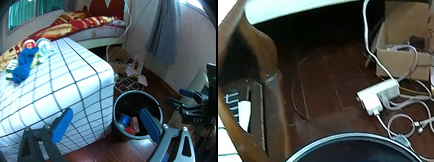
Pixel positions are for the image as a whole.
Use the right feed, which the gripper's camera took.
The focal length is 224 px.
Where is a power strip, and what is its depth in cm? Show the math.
Position in the image: (379, 94)
Edges: (375, 84), (385, 108)
Size in pixels = sqrt((385 - 375)^2 + (108 - 84)^2) = 26 px
Physical size: about 8.1 cm
Distance = focal length * physical size / size in pixels = 224 * 8.1 / 26 = 69.8 cm
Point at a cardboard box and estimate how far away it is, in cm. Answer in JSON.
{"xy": [406, 38], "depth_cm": 89.6}
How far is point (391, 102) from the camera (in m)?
0.707
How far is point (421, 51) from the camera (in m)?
0.810
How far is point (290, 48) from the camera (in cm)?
103.3
